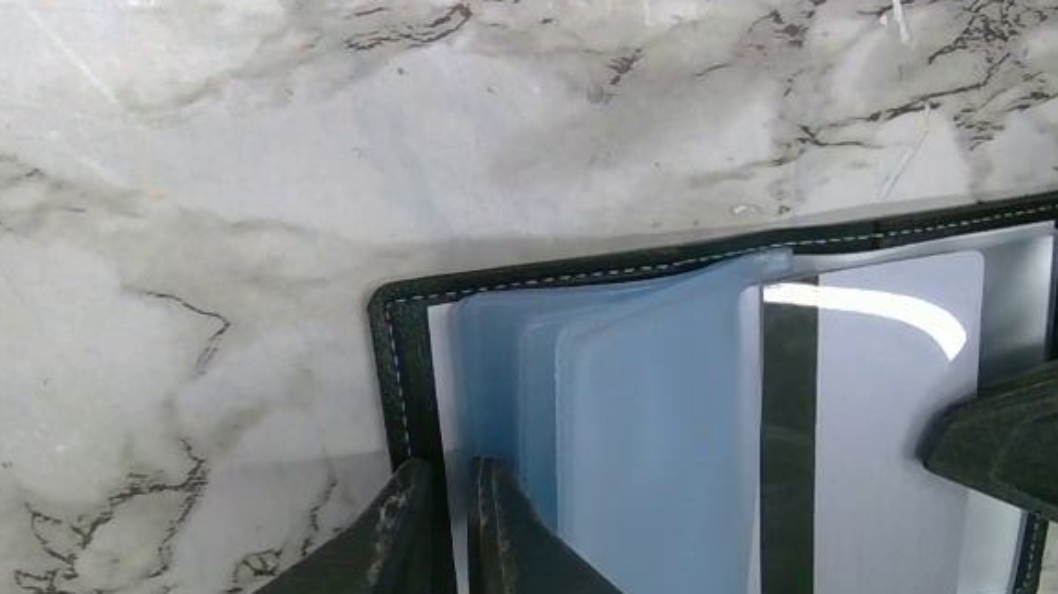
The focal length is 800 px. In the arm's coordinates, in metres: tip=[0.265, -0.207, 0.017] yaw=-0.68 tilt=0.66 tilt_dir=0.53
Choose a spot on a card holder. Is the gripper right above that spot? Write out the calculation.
Card holder: pixel (409, 306)
Spot straight below the gripper: (448, 463)
Gap right in the picture ~ -0.007 m
Gap up in the picture ~ 0.032 m
Picture right, in the arm's axes = (cos(yaw), sin(yaw)) = (cos(-0.68), sin(-0.68)) = (0.778, -0.629)
Picture up, in the arm's axes = (-sin(yaw), cos(yaw)) = (0.629, 0.778)
Move = gap right * picture right + gap up * picture up = -0.007 * (0.778, -0.629) + 0.032 * (0.629, 0.778) = (0.015, 0.029) m
New position = tip + move = (0.265, -0.207) + (0.015, 0.029) = (0.280, -0.178) m
Length of the move = sqrt(0.015**2 + 0.029**2) = 0.033 m
Lined up (within 0.02 m)? 0.033 >= 0.02, so no
